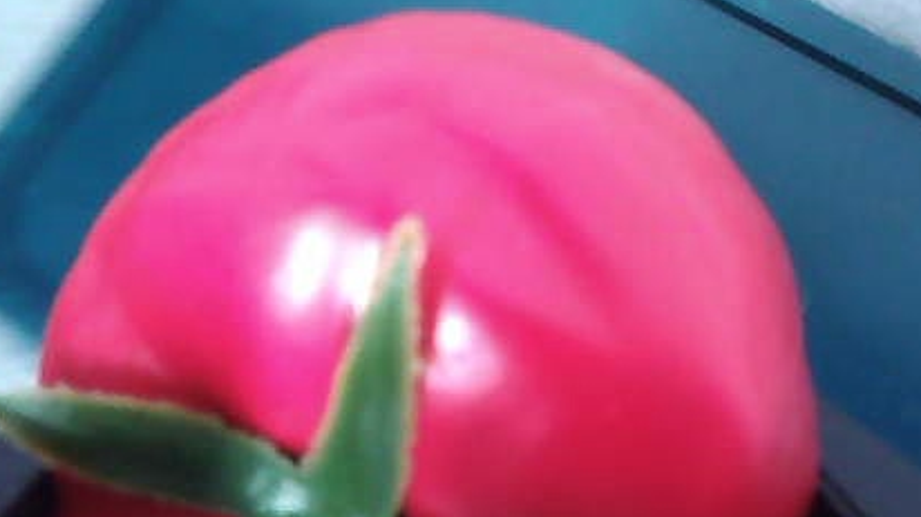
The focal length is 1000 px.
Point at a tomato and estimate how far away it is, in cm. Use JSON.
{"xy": [615, 459], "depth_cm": 6.7}
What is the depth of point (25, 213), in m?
0.238
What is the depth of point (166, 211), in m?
0.079
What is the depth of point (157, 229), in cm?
7.8
